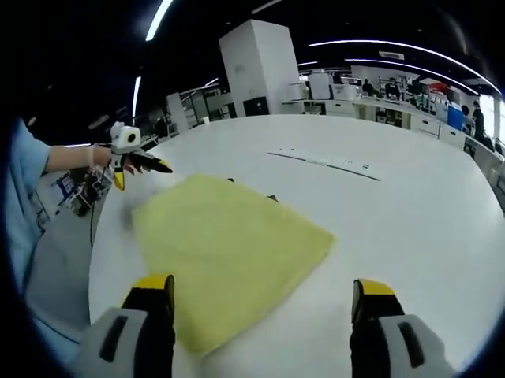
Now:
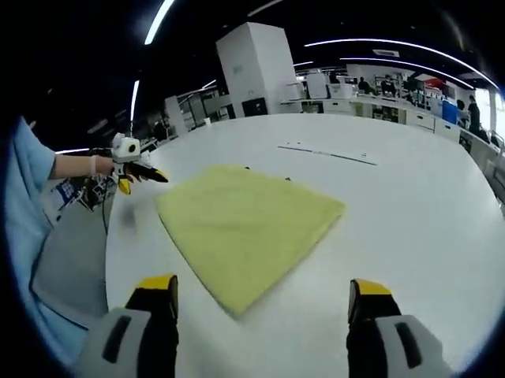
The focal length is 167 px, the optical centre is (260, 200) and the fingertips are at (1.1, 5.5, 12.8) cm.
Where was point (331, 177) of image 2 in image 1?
[324, 196]
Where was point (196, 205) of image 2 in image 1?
[172, 223]
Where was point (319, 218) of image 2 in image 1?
[305, 253]
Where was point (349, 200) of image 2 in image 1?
[343, 226]
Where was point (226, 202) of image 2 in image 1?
[203, 223]
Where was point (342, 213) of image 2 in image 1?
[331, 248]
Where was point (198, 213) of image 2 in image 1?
[173, 234]
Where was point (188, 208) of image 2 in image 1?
[164, 225]
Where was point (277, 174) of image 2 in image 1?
[263, 190]
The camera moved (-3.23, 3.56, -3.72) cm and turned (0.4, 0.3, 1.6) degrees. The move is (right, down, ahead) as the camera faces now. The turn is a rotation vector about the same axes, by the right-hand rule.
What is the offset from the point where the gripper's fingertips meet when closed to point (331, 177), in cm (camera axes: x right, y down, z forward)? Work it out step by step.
In image 1: (324, 196)
Lens distortion: too large to triangulate
Depth ~ 29.8 cm
Right of the camera ~ 13.5 cm
Down from the camera ~ -4.5 cm
Offset = (right, down, depth) - fingertips = (13.5, -4.5, 29.8) - (1.1, 5.5, 12.8) = (12.4, -10.0, 17.0) cm
If I closed now, would that point be between the fingertips? no
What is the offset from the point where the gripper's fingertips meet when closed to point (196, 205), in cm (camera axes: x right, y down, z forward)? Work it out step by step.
In image 1: (172, 223)
Lens distortion: too large to triangulate
Depth ~ 31.0 cm
Right of the camera ~ -12.7 cm
Down from the camera ~ 1.0 cm
Offset = (right, down, depth) - fingertips = (-12.7, 1.0, 31.0) - (1.1, 5.5, 12.8) = (-13.8, -4.5, 18.2) cm
If I closed now, would that point be between the fingertips? no
